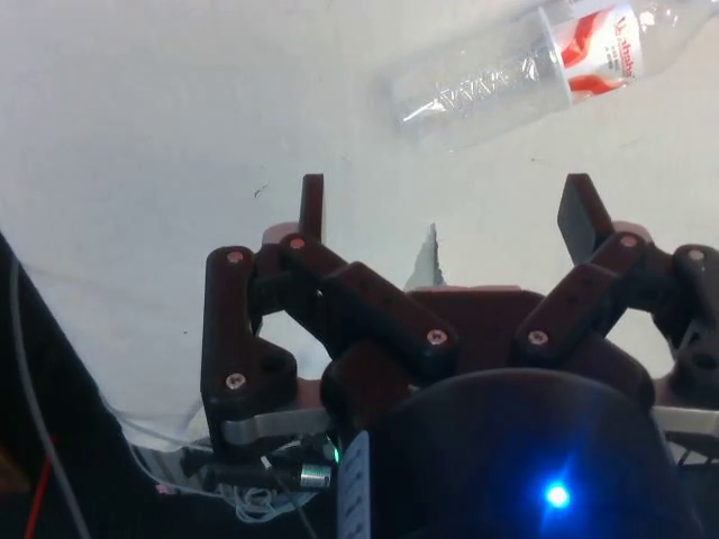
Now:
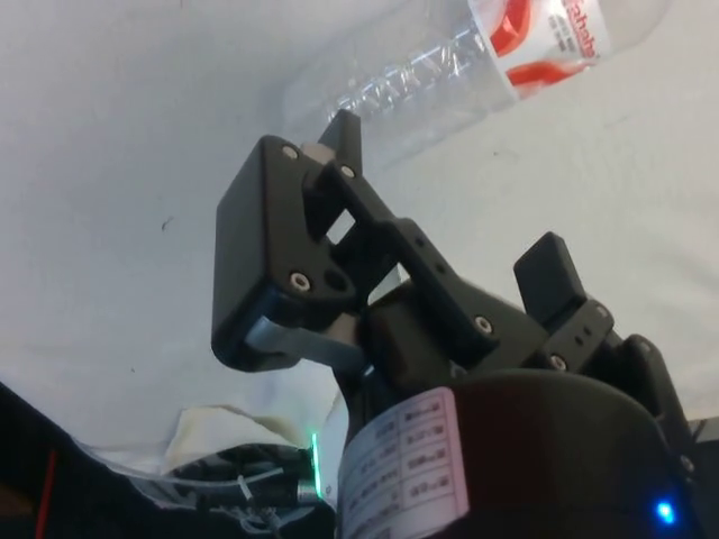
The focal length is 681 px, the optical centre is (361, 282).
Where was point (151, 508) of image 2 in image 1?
[151, 491]
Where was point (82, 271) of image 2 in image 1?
[177, 227]
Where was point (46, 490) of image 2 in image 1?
[45, 471]
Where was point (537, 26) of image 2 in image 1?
[595, 48]
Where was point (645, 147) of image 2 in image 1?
[647, 168]
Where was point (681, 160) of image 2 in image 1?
[673, 182]
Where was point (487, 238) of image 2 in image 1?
[513, 235]
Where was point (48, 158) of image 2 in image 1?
[185, 121]
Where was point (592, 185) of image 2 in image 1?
[603, 197]
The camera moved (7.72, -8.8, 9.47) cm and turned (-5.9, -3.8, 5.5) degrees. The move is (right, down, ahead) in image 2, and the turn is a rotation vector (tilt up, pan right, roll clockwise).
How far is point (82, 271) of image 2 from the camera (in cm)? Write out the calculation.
In image 1: (177, 227)
Lens distortion: small
With the camera's turn undone = (177, 227) rotated by (5.9, 3.8, -5.5) degrees = (215, 173)
Disparity in x = 215 - 82 = 133 px
Pixels from centre = 215 - 361 = -146 px
Depth = (focal length * move right - pixels from centre * move ahead) / disparity = (681 * 7.72 - (-146) * 9.47) / 133 = (5257.32 - (-1382.62)) / 133 = 6639.94 / 133 = 49.9 cm
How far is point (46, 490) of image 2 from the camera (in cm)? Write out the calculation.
In image 1: (45, 471)
Lens distortion: small
With the camera's turn undone = (45, 471) rotated by (5.9, 3.8, -5.5) degrees = (120, 419)
Disparity in x = 120 - 46 = 74 px
Pixels from centre = 120 - 361 = -241 px
Depth = (focal length * move right - pixels from centre * move ahead) / disparity = (681 * 7.72 - (-241) * 9.47) / 74 = (5257.32 - (-2282.27)) / 74 = 7539.59 / 74 = 101.9 cm
